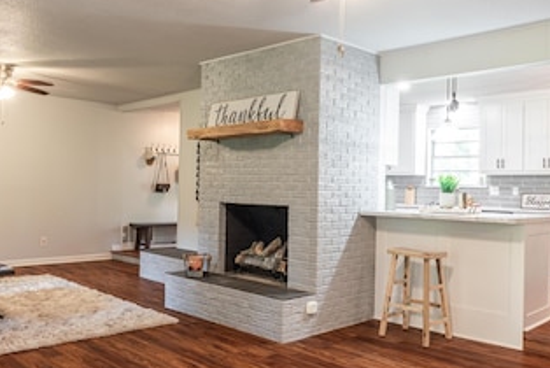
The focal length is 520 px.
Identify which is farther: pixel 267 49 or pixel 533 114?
pixel 533 114

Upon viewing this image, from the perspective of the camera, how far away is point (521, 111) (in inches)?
281

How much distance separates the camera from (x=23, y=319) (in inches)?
183

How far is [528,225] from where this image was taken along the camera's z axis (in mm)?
4367

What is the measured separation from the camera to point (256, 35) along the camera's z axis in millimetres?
4621

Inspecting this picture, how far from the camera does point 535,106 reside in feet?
23.0

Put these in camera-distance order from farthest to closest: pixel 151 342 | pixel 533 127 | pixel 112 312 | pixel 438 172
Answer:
pixel 438 172, pixel 533 127, pixel 112 312, pixel 151 342

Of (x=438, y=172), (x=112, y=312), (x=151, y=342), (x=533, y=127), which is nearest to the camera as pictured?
(x=151, y=342)

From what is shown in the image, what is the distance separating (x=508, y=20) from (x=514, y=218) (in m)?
1.55

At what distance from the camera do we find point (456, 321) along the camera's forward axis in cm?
455

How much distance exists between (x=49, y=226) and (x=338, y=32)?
557 cm

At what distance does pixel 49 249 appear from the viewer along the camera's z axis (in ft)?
25.8

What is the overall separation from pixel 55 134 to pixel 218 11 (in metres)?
4.93

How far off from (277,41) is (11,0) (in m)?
2.19

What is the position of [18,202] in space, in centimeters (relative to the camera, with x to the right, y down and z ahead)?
(-375, 27, 755)

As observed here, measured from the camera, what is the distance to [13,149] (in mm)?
7498

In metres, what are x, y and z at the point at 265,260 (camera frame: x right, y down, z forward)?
(-0.10, 0.77, 5.22)

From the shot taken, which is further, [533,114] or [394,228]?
[533,114]

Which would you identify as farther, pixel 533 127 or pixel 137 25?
pixel 533 127

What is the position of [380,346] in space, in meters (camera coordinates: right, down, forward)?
(0.85, 1.31, 4.22)

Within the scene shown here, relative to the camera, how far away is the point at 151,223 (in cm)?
887

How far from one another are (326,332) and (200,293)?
4.08 ft

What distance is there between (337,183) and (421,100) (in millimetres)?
3938
